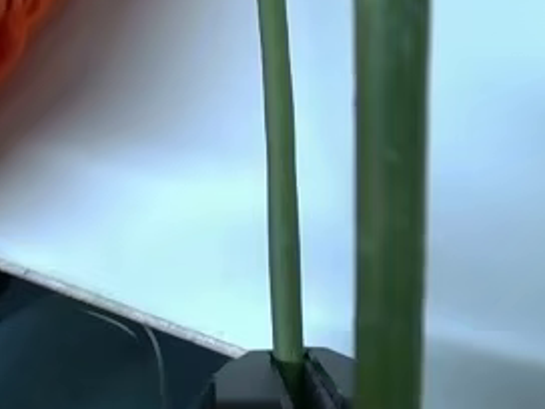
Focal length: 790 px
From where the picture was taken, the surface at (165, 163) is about 15.8 cm away.
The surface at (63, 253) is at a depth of 16.3 cm.
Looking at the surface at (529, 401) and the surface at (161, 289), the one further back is the surface at (161, 289).
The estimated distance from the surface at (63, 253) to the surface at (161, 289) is 2.4 cm.
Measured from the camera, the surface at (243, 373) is 8.3 cm away.
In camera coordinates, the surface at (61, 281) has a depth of 16.2 cm.
